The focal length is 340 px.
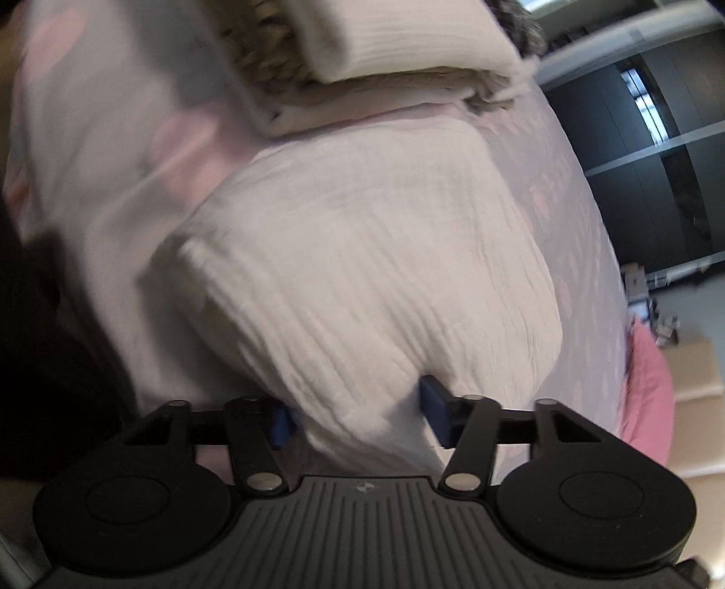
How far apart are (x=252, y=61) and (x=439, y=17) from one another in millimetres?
92

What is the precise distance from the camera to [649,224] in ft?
5.944

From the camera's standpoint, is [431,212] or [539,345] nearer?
[431,212]

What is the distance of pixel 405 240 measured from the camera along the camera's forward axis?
144 mm

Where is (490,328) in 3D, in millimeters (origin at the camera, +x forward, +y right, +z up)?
(163, 63, -11)

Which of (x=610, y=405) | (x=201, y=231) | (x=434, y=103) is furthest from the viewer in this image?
(x=610, y=405)

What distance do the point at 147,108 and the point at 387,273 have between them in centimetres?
14.6

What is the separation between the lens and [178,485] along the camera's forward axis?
55 mm

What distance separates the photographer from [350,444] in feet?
0.385

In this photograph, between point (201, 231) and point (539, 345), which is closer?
point (201, 231)

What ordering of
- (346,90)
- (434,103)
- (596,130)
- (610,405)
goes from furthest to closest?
1. (596,130)
2. (610,405)
3. (434,103)
4. (346,90)

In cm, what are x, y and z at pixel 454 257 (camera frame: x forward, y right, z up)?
(16.0, 4.3, 2.3)

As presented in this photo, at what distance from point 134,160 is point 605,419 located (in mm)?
926

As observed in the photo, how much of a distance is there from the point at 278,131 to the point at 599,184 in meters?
2.654

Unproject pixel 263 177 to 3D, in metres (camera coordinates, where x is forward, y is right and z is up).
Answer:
(0.116, -0.038, 0.047)

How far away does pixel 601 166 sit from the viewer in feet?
6.245

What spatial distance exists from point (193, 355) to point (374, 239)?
8.7 centimetres

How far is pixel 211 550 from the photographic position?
0.138ft

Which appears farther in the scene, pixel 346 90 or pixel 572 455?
pixel 346 90

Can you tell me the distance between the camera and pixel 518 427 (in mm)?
91

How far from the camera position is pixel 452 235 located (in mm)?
164

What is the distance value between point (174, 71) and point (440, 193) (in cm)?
16.5

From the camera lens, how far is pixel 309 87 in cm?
15.5
